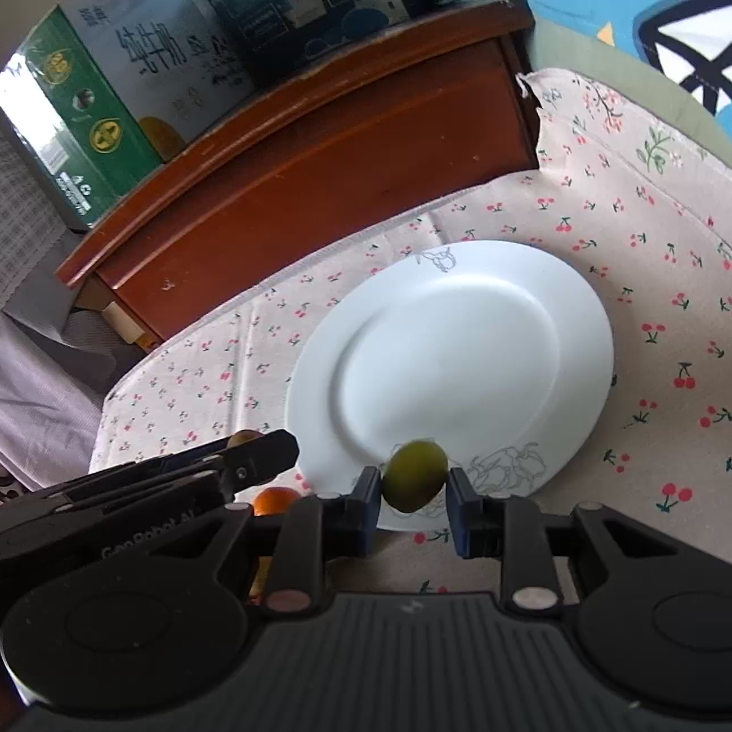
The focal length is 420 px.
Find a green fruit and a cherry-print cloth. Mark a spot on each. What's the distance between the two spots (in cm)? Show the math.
Green fruit: pixel (415, 476), depth ≈ 13.9 cm
Cherry-print cloth: pixel (727, 438), depth ≈ 15.5 cm
Offset in the image plane ≈ 14.9 cm
Depth offset = 15.5 − 13.9 = 1.6 cm
Distance = √(offset in the image plane² + depth offset²) = √(14.9² + 1.6²) = 15.0 cm
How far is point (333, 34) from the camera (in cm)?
37.5
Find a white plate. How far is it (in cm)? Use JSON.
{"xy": [480, 349], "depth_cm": 24.6}
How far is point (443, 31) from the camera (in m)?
0.229
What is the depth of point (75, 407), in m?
0.483
